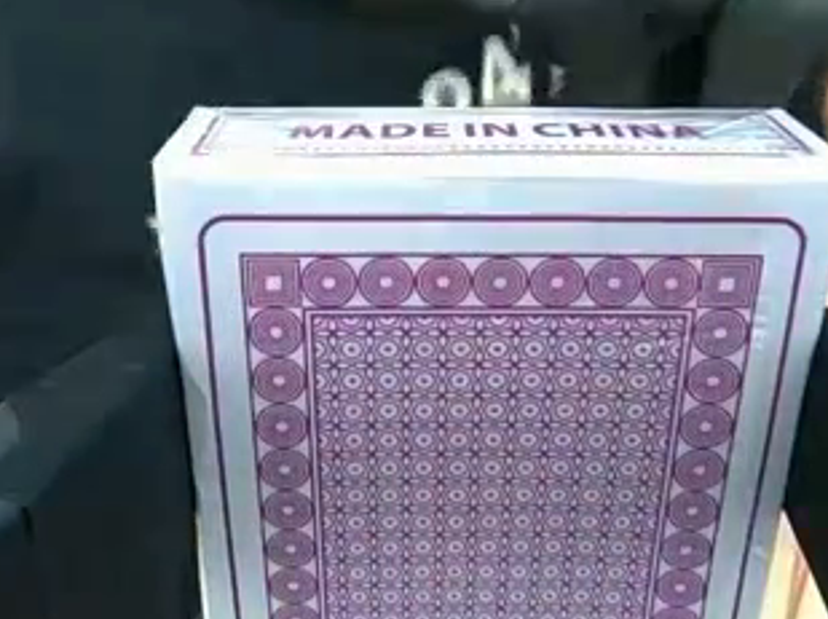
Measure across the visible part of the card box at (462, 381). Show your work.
True size ≈ 6.4 cm
Endpoints: (186, 381), (805, 381)
Size in the image = 805 − 186 = 619 px
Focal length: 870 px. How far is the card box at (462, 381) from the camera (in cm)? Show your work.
Distance from the camera = focal length × true size / size in the image = 870 × 6.4 / 619 = 9.0 cm
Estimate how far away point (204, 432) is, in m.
0.090
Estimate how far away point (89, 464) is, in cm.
6.8
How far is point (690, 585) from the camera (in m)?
0.097
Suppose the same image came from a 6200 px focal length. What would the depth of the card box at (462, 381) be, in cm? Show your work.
Distance from the camera = focal length × true size / size in the image = 6200 × 6.4 / 619 = 64.1 cm
